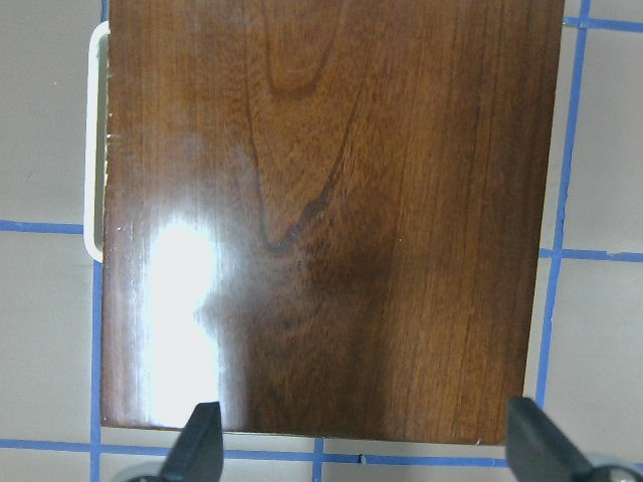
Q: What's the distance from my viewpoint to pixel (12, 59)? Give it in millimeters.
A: 465 millimeters
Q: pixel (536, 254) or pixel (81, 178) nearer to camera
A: pixel (536, 254)
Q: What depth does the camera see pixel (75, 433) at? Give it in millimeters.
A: 503 millimeters
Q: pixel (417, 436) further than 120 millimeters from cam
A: yep
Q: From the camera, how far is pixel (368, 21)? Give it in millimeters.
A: 268 millimeters
